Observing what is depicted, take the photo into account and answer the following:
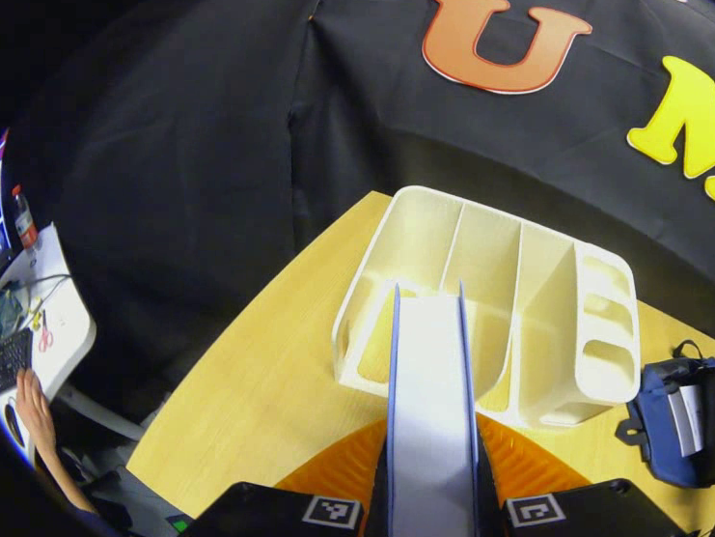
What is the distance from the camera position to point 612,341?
0.830 ft

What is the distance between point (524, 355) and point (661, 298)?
1.618 feet

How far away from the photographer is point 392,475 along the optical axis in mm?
89

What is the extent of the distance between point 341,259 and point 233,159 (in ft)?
1.38

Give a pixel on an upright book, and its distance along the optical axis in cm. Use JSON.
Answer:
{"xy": [431, 423], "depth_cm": 10.7}

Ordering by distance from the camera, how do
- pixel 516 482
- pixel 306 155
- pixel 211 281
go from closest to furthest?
pixel 516 482 < pixel 306 155 < pixel 211 281

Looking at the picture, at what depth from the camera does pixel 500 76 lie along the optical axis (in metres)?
0.43

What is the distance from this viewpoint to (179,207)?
65.6cm

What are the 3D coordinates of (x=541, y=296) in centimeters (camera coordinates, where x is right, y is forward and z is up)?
(27.2, 39.2, -4.5)

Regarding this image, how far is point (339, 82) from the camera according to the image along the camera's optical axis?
1.905 ft

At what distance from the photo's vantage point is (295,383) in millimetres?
361

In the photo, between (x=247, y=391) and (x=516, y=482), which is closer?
(x=516, y=482)

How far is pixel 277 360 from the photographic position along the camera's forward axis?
38.7 cm

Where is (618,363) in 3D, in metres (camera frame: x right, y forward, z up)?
(0.302, 0.245, -0.125)

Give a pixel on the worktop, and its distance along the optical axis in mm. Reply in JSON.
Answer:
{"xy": [248, 405], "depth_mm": 334}

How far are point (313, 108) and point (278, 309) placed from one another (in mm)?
543

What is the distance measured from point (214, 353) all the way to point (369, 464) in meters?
0.37

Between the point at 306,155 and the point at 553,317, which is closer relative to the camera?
the point at 553,317

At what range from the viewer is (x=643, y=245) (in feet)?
1.44
